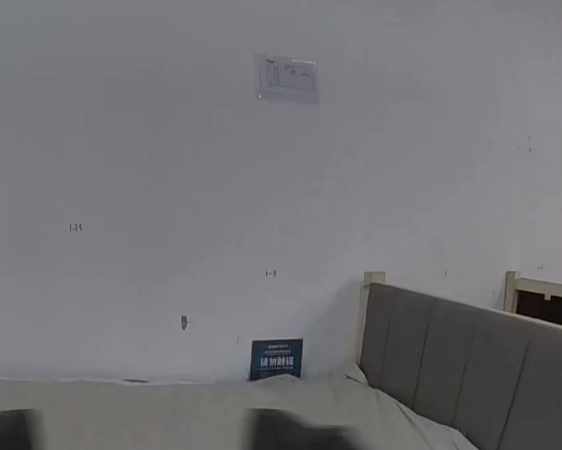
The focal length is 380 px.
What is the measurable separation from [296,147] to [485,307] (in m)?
1.094

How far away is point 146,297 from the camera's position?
1090 millimetres

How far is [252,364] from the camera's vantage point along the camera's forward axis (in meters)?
1.203

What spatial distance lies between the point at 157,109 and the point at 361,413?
40.85 inches

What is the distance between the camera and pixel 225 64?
1.196 metres

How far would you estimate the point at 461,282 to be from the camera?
4.998 feet

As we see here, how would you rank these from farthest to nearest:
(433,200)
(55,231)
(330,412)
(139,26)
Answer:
(433,200) > (139,26) > (55,231) > (330,412)

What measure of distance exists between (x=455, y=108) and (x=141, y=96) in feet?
4.131

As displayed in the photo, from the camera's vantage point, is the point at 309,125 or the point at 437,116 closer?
the point at 309,125

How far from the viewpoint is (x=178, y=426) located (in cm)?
78.0

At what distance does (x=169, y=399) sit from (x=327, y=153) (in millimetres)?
915

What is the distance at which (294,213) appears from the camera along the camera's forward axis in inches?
49.65

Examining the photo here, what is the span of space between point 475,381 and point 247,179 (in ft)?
2.783

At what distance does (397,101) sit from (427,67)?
0.260m

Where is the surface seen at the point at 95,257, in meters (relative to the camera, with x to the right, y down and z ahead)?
(-0.544, 0.094, 1.038)

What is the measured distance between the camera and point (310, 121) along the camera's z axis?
1293mm

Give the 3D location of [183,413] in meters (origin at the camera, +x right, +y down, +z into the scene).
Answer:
(-0.216, 0.464, 0.849)

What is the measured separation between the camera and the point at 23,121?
3.162 ft

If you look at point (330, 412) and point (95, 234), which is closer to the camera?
point (330, 412)

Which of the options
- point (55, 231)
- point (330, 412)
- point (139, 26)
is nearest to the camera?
point (330, 412)

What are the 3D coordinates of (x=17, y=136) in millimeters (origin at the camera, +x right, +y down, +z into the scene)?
(-778, -290, 957)

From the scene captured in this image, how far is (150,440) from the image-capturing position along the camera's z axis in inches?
27.23

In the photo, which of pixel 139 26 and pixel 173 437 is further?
pixel 139 26
